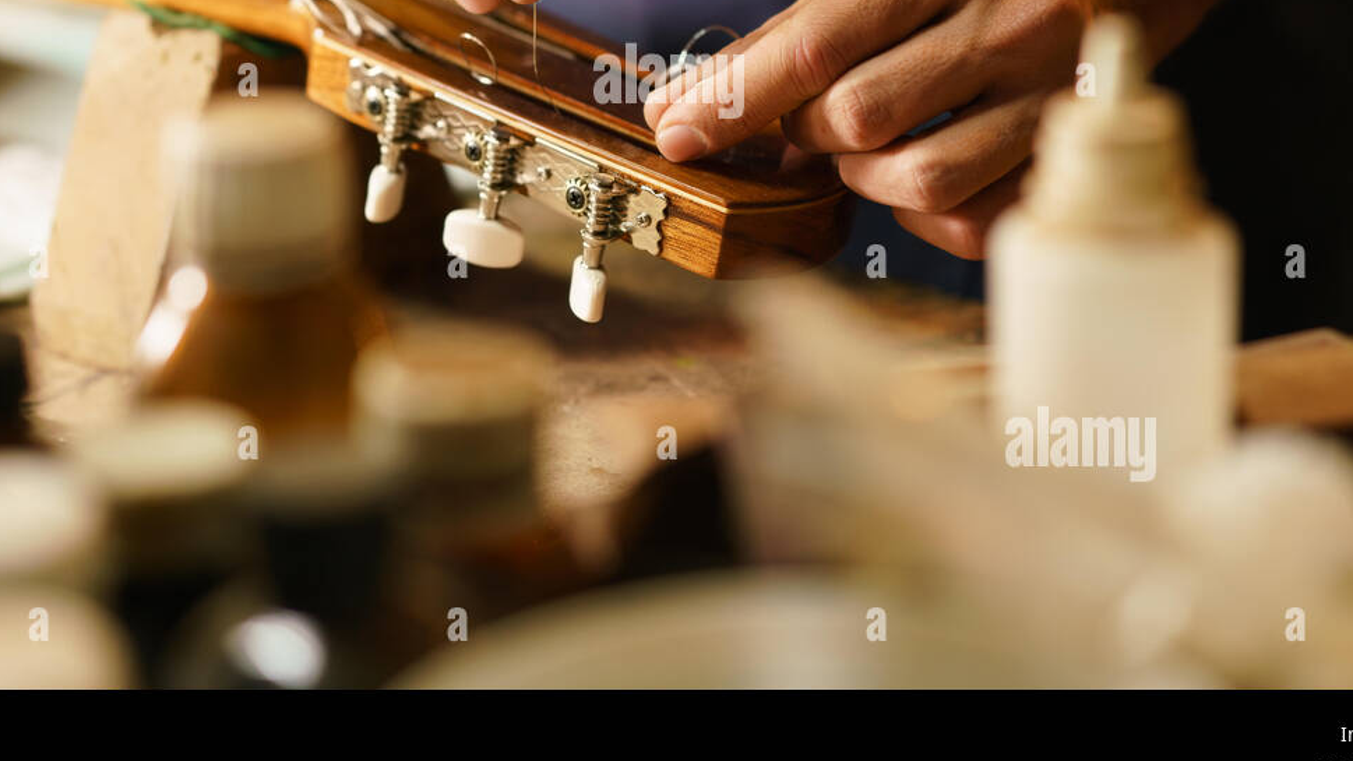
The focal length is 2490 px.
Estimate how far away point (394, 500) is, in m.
0.52
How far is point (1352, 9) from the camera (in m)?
1.10
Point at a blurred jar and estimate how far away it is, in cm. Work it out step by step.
Position in the image: (263, 270)
Opposite edges: (263, 95), (263, 436)
Apparent size = 436 − 95 = 341 px
Actual size ≈ 7.4 cm
Depth = focal length × actual size ÷ apparent size = 2490 × 7.4 ÷ 341 = 54.0 cm
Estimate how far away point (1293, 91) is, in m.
1.10
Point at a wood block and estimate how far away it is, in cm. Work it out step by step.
Position in the image: (119, 190)
Opposite edges: (76, 360), (159, 30)
Apparent size = √((159 − 76)² + (360 − 30)²) = 340 px
Actual size ≈ 11.9 cm
Depth = focal length × actual size ÷ apparent size = 2490 × 11.9 ÷ 340 = 87.2 cm
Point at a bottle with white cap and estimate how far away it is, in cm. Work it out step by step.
Position in the image: (1114, 272)
Opposite edges: (1106, 16), (1117, 469)
Apparent size = √((1117 − 1106)² + (469 − 16)²) = 453 px
Actual size ≈ 9.6 cm
Depth = focal length × actual size ÷ apparent size = 2490 × 9.6 ÷ 453 = 52.8 cm
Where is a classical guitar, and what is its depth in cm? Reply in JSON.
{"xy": [370, 70], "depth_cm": 83.9}
